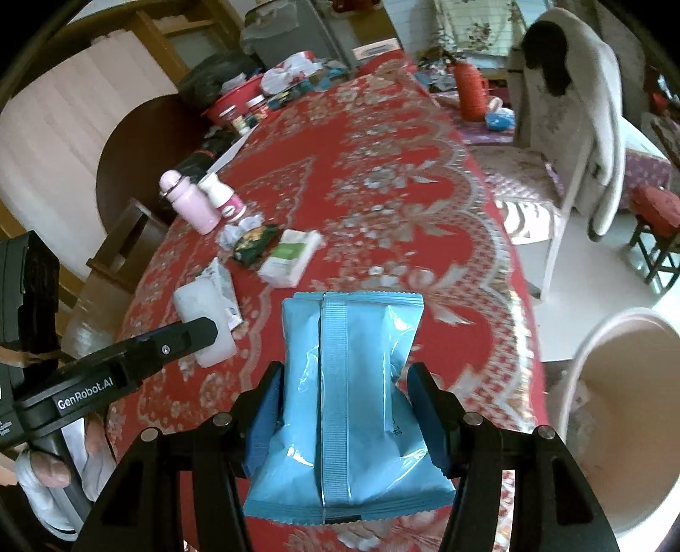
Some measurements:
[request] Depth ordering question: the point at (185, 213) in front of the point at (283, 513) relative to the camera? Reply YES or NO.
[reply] NO
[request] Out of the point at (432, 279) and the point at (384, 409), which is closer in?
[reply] It looks like the point at (384, 409) is nearer.
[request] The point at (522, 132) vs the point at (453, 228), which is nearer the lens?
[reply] It's the point at (453, 228).
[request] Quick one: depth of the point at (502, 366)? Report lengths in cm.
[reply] Depth: 17.0 cm.
